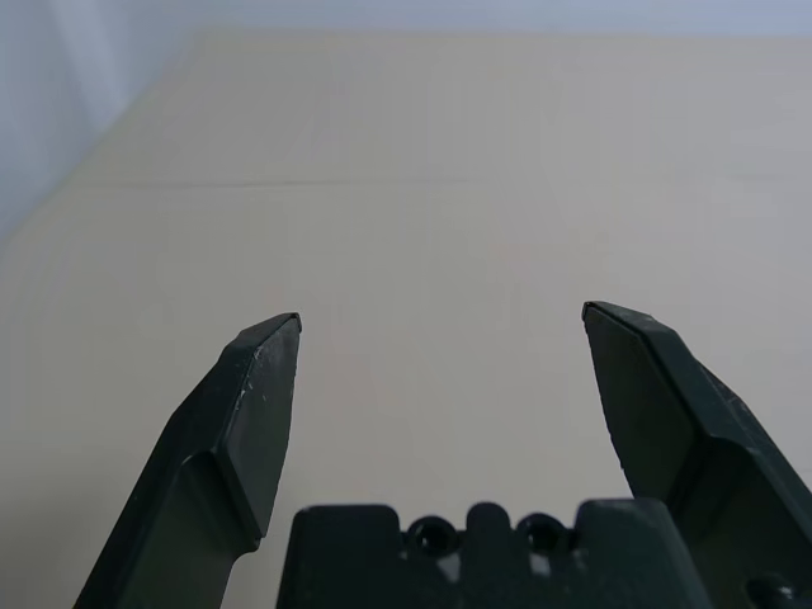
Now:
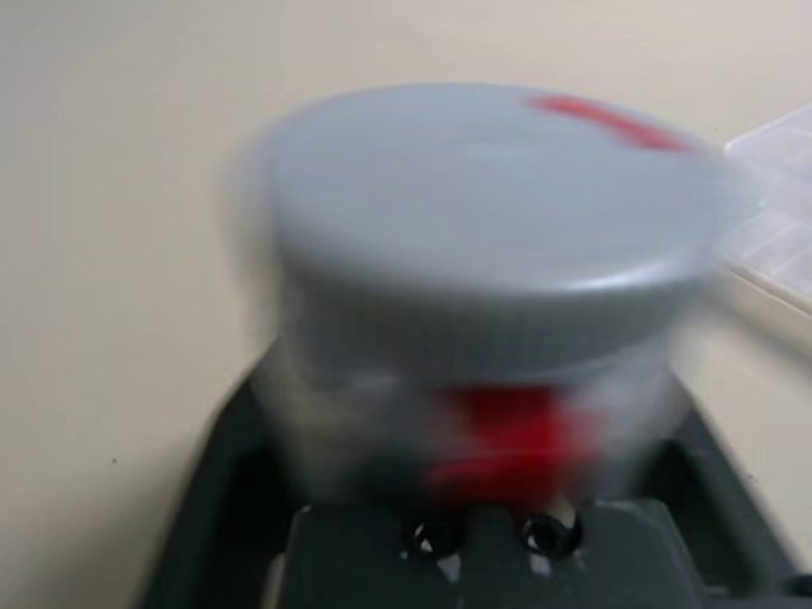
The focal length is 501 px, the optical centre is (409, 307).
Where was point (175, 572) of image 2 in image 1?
on the gripper
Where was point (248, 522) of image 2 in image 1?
on the gripper
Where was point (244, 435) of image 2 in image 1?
on the gripper
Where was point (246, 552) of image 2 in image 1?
on the gripper
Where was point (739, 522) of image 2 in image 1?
on the gripper
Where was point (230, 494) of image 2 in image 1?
on the gripper
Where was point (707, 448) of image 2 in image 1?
on the gripper
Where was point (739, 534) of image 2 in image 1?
on the gripper
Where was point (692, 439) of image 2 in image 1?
on the gripper
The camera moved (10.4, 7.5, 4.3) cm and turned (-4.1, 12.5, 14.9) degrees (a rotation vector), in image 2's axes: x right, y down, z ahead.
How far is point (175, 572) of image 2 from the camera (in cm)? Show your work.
Match in image 1: it moves with the camera, so can't triangulate
Depth by eye ≈ 6.6 cm
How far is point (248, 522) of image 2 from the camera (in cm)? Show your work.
Match in image 1: it moves with the camera, so can't triangulate
Depth by eye ≈ 8.1 cm
